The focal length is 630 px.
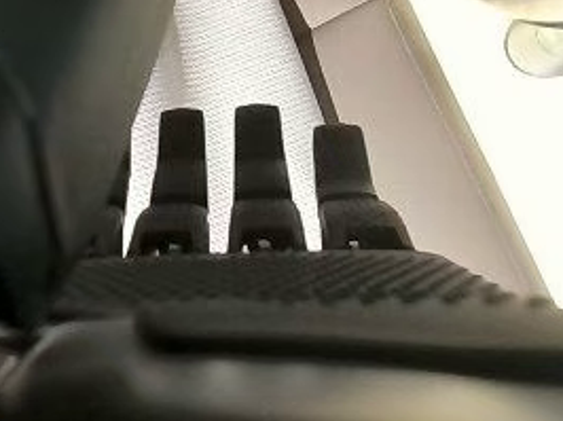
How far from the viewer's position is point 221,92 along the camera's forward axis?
0.397m

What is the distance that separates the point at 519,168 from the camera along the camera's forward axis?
0.593 metres

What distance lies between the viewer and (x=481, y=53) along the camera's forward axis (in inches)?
22.53

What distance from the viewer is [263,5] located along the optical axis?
0.412 meters
